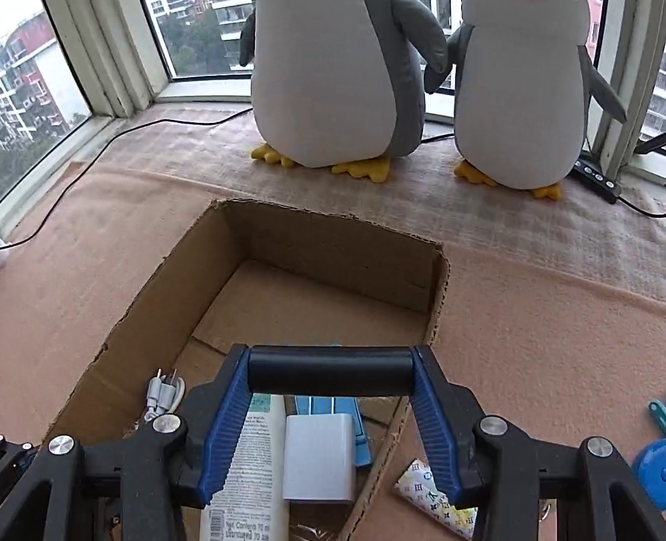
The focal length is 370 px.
Which is further off, the black cylinder near x=331, y=370 or the spot at x=440, y=304?

spot at x=440, y=304

Checking: how far is the black cylinder near x=331, y=370 from the spot at x=440, y=304 (meters)?

0.085

Compute the depth of the cardboard box near x=328, y=232 in camera coordinates. (Unit: meters)

0.237

the lighter near x=426, y=494 further than 0.4 m from cam
Reply YES or NO.

NO

When you look at this picture and think about how far things are from the camera, which would you say is nearer, the spot at x=451, y=476 or the spot at x=176, y=53?

spot at x=451, y=476

Check the photo: how much farther is the spot at x=440, y=303 than the spot at x=241, y=394 (meters)?

0.074

In three-dimensional space, how far apart are the lighter near x=426, y=494 and the cardboard box near x=328, y=232 (meters)?

0.169

camera to the spot at x=396, y=458 distance pls
(Unit: meters)

0.196

